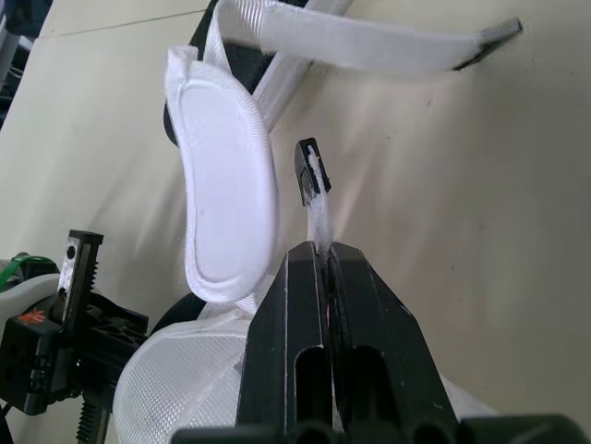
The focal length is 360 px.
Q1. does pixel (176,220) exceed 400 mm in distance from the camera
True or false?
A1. false

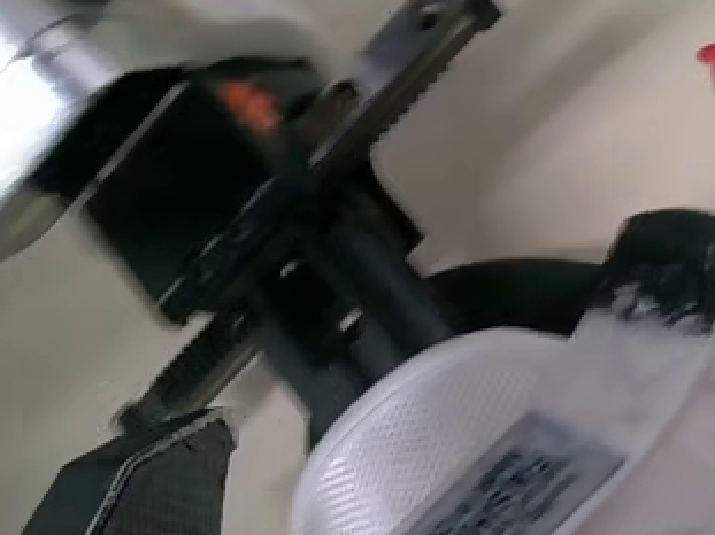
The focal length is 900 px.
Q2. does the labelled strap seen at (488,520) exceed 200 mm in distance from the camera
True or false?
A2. false

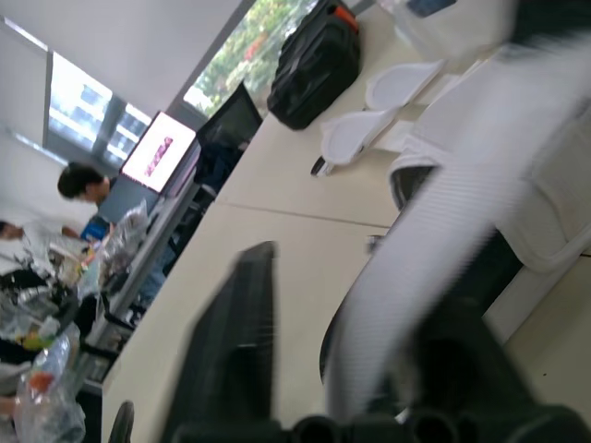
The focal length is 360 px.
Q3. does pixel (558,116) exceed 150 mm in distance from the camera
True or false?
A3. false

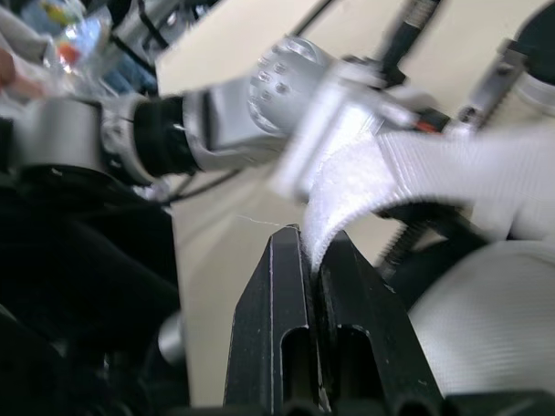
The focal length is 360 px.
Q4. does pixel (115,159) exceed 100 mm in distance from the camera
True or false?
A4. true

